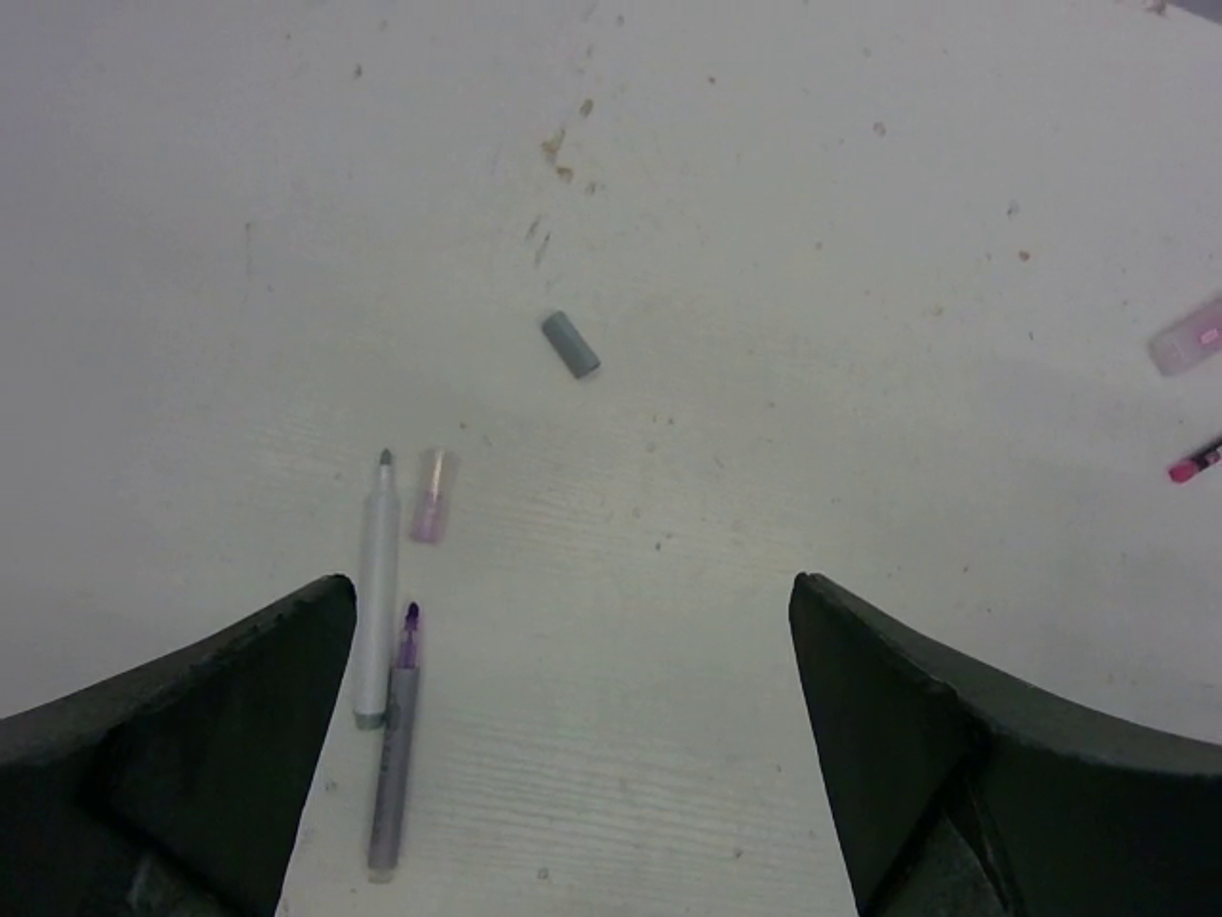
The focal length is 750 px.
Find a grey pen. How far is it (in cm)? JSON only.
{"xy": [394, 746], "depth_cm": 29.3}
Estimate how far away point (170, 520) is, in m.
0.290
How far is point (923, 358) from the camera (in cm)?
38.6
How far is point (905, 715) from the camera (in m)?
0.095
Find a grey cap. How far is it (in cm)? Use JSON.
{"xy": [569, 346], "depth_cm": 33.4}
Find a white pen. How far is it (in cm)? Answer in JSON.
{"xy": [379, 585], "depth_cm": 30.3}
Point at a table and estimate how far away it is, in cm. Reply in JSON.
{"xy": [860, 230], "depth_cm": 38.9}
